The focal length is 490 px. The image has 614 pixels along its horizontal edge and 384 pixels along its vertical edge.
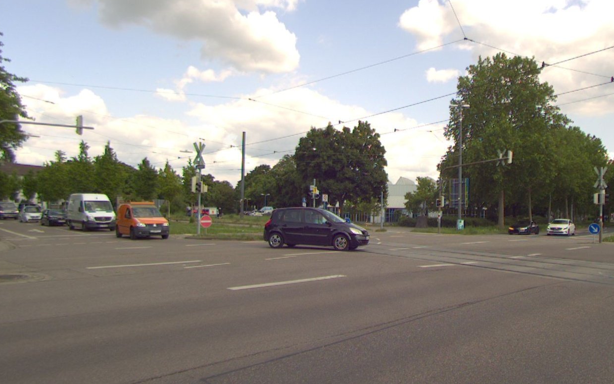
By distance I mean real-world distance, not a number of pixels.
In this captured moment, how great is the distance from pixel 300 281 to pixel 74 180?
1752 inches

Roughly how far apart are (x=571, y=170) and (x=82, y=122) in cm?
6396

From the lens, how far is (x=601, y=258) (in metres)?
15.3

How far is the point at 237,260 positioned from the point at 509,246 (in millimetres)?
12067

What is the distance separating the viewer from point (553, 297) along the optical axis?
771 centimetres

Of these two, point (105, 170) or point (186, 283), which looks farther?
point (105, 170)

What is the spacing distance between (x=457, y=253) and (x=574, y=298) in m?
8.70

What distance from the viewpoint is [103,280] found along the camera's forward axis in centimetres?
935

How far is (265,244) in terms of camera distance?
763 inches

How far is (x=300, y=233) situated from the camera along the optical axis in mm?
18793

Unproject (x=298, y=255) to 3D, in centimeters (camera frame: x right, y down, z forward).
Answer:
(-23, 182, 1465)

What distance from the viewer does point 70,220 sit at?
3684 centimetres

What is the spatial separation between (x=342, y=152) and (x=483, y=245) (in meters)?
38.5

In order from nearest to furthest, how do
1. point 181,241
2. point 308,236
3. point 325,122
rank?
point 308,236
point 181,241
point 325,122

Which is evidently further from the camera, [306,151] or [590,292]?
[306,151]

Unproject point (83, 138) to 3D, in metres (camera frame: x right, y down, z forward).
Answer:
(-21.30, -4.96, 49.23)

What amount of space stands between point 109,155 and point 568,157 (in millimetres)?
52023

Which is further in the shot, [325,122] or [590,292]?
[325,122]

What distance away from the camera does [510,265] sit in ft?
41.6

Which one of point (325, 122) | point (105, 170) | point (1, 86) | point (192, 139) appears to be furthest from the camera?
point (325, 122)

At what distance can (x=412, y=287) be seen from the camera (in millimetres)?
8774

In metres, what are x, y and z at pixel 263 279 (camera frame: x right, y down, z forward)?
(-0.83, 1.64, 9.58)

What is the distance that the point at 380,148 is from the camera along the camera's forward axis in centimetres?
6264
